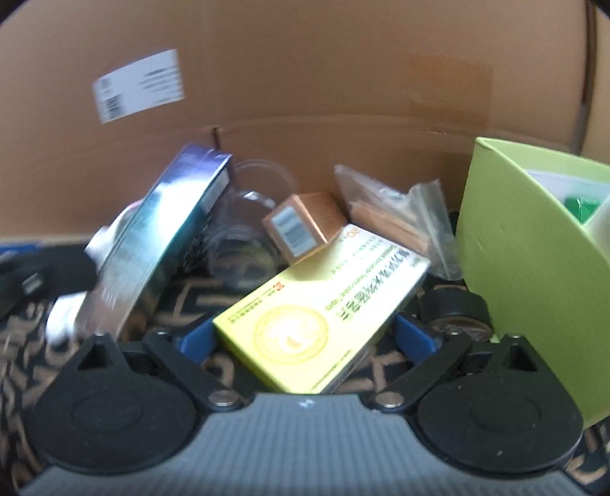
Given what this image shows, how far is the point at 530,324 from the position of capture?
9.4 cm

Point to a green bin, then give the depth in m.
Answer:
(534, 267), 0.093 m

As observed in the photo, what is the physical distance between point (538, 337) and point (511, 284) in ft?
0.104

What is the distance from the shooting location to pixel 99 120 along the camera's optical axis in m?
0.165

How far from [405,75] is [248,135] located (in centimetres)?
11.3

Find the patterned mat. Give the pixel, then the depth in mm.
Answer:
(198, 293), 175 mm

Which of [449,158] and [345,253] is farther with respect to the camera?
[449,158]

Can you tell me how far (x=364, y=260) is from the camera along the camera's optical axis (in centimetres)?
16.2

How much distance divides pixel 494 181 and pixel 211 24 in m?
0.190

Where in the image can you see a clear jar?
(244, 232)

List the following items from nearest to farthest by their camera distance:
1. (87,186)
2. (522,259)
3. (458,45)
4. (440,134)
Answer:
(522,259)
(458,45)
(440,134)
(87,186)

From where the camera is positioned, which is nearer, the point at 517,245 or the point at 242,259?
the point at 517,245

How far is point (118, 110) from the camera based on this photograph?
163 millimetres

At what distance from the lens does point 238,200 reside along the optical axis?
177 mm

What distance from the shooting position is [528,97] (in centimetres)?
14.8

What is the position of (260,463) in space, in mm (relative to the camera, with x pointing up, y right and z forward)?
(-37, -8, 38)

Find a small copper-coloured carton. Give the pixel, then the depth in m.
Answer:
(303, 225), 0.144 m

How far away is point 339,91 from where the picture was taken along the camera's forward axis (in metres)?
0.163

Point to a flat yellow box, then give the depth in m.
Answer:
[317,316], 0.135 m

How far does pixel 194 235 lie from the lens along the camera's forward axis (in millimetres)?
164

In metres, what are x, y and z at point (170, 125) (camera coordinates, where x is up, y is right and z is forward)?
(0.088, -0.097, 0.174)

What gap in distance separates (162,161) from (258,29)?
119 millimetres
